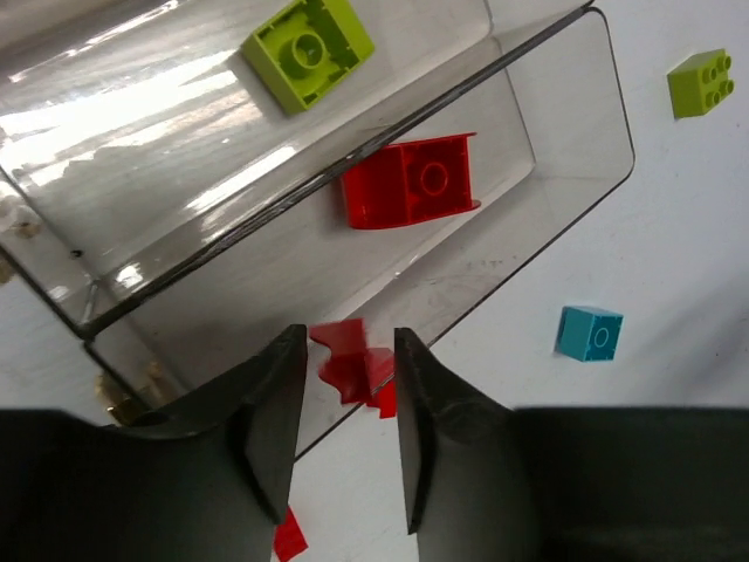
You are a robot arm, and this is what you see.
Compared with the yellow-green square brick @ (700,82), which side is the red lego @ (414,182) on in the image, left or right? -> left
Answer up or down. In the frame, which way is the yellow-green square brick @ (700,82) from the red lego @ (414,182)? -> up
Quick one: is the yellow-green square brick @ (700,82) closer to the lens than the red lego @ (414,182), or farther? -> farther
